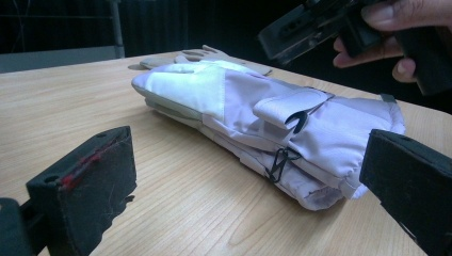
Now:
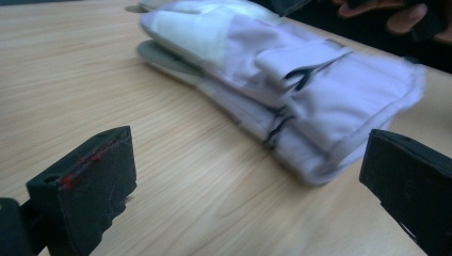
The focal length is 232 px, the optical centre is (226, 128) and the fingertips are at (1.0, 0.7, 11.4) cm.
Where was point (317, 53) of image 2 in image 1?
[306, 99]
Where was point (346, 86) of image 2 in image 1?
[339, 125]
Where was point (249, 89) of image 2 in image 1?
[250, 135]
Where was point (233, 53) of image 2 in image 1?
[231, 105]
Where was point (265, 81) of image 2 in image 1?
[265, 127]
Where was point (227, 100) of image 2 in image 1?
[227, 142]
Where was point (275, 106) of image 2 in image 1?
[276, 149]
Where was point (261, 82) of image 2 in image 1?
[261, 129]
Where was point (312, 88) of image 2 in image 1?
[309, 129]
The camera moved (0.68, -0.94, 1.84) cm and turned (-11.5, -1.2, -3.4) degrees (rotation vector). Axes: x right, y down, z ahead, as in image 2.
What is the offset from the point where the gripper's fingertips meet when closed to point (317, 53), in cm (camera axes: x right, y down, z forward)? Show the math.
Same point in image 1: (306, 99)
Lens distortion: small
Corrected for the turn = (306, 99) rotated by (11.5, 1.2, 3.4) degrees = (318, 55)
Disparity in y = 55 - 53 = 2 px, too small to triangulate
Depth by eye ≈ 17.3 cm
Right of the camera = (x - centre x) * depth / focal length = (317 - 226) * 17.3 / 232 = 6.8 cm
Down from the camera = (y - centre y) * depth / focal length = (53 - 128) * 17.3 / 232 = -5.6 cm
Offset = (right, down, depth) - fingertips = (6.8, -5.6, 17.3) - (1.0, 0.7, 11.4) = (5.8, -6.3, 5.9) cm
If I closed now, would that point be between the fingertips? no
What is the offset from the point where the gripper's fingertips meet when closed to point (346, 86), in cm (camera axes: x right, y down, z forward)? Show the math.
Same point in image 1: (339, 125)
Lens distortion: small
Corrected for the turn = (339, 125) rotated by (11.5, 1.2, 3.4) degrees = (349, 85)
Disparity in x = 349 - 346 = 3 px, too small to triangulate
Depth by eye ≈ 16.0 cm
Right of the camera = (x - centre x) * depth / focal length = (346 - 226) * 16.0 / 232 = 8.3 cm
Down from the camera = (y - centre y) * depth / focal length = (86 - 128) * 16.0 / 232 = -2.9 cm
Offset = (right, down, depth) - fingertips = (8.3, -2.9, 16.0) - (1.0, 0.7, 11.4) = (7.3, -3.6, 4.6) cm
If I closed now, would that point be between the fingertips? no
